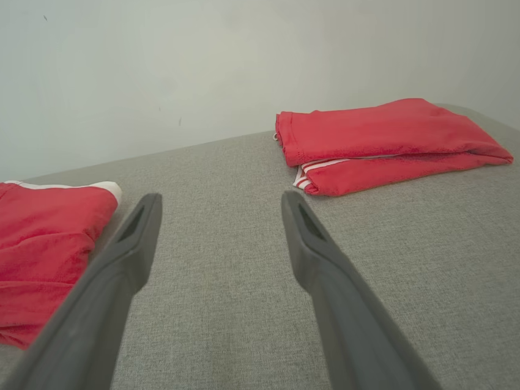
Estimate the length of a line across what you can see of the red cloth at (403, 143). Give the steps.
Actual span: about 21.5 cm
Endpoints: (285, 156), (489, 135)
Span in pixels = sqrt((489 - 285)^2 + (156 - 135)^2) = 205 px
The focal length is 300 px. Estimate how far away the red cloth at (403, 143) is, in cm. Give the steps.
Depth = focal length * actual span / span in pixels = 300 * 21.5 / 205 = 31.5 cm
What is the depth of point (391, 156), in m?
0.308
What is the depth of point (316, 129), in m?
0.369
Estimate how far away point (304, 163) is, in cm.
31.4
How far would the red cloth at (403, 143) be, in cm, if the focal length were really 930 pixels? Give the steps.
Depth = focal length * actual span / span in pixels = 930 * 21.5 / 205 = 97.5 cm
